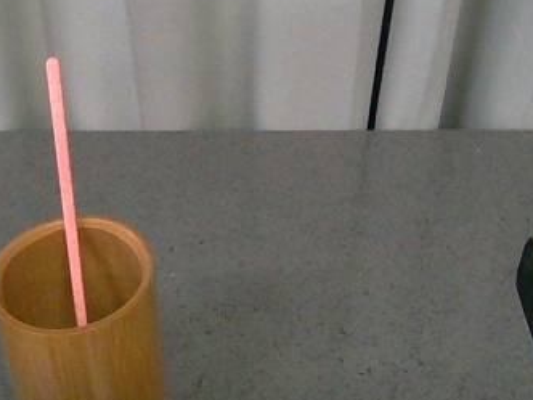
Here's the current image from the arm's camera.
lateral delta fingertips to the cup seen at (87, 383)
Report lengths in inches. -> left: 2.1
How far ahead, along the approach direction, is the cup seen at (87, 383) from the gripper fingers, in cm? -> 11.0
